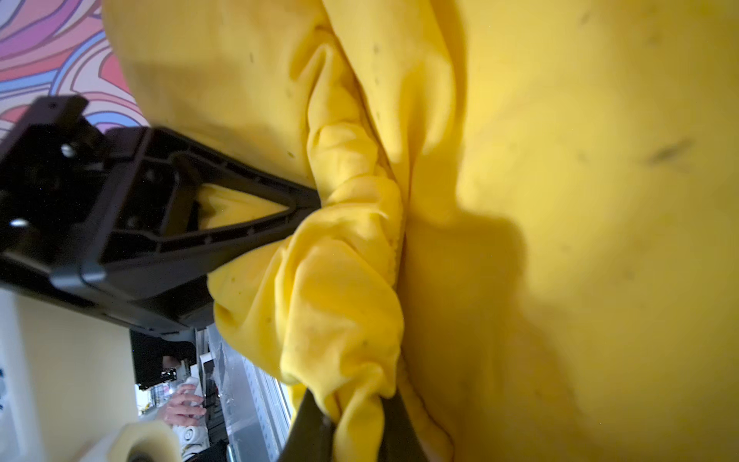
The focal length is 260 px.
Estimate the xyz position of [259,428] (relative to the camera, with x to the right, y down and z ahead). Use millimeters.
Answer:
(-143, 261, 365)

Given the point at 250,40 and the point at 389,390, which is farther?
the point at 250,40

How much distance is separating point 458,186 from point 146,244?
11.8 centimetres

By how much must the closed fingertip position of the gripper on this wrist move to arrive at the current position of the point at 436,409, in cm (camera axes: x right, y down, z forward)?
(3.0, 1.6, 0.8)

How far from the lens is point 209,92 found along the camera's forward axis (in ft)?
0.343

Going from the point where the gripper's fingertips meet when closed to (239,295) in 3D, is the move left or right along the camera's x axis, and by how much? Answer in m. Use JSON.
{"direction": "left", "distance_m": 0.052}

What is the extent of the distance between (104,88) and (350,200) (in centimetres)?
59.7

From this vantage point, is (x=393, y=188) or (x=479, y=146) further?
(x=393, y=188)

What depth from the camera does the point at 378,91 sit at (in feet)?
0.251

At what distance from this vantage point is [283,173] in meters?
0.117

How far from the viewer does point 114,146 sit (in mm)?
105

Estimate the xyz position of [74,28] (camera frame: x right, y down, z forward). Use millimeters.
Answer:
(-459, -302, 413)

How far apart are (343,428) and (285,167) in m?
0.092

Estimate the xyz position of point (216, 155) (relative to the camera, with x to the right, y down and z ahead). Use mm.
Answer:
(-63, -31, 113)

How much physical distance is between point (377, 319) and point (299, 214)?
0.061 meters

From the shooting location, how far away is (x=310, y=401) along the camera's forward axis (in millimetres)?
66

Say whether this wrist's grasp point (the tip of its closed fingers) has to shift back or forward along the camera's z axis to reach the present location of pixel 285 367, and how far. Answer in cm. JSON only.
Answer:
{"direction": "back", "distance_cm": 2.7}

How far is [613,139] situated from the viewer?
4.8 cm

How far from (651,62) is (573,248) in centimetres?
3.2

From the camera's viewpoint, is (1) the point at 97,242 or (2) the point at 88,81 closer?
(1) the point at 97,242

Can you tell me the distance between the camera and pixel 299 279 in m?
0.076

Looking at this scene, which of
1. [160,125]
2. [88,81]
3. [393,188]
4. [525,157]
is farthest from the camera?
[88,81]

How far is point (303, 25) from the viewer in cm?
8.7

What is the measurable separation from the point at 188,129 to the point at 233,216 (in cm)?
4.1

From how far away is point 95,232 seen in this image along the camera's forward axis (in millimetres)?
96

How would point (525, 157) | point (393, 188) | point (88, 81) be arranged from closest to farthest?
1. point (525, 157)
2. point (393, 188)
3. point (88, 81)

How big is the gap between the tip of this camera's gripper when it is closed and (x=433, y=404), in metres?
0.034
